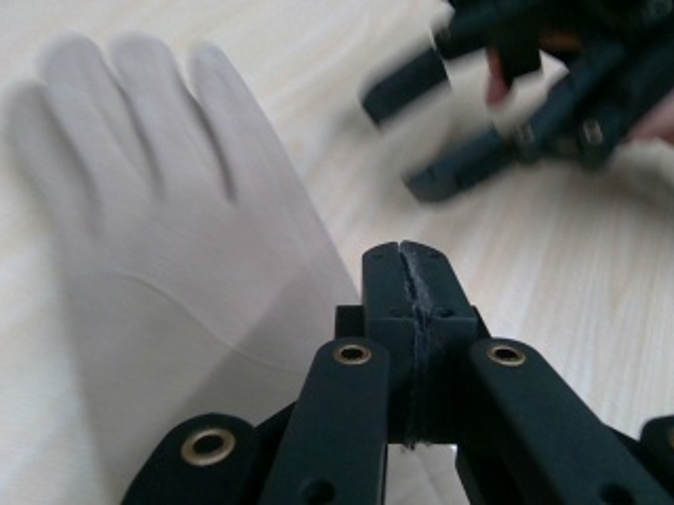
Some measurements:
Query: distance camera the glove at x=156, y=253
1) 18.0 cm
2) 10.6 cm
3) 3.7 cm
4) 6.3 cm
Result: 1
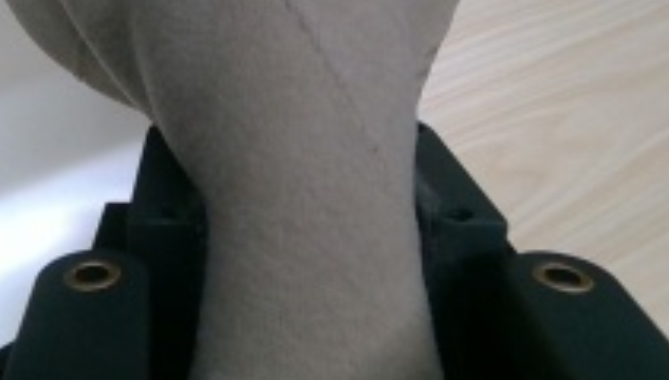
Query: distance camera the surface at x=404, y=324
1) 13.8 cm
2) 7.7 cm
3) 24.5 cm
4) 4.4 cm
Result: 2
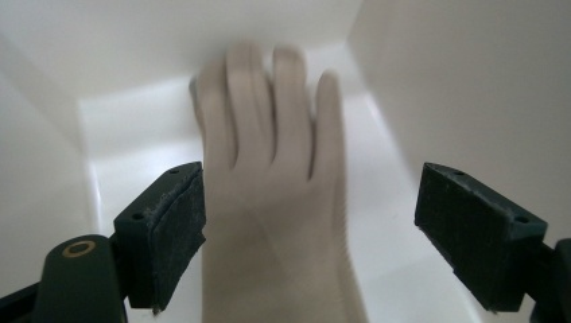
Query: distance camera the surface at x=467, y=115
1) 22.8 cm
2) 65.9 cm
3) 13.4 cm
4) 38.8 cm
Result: 1
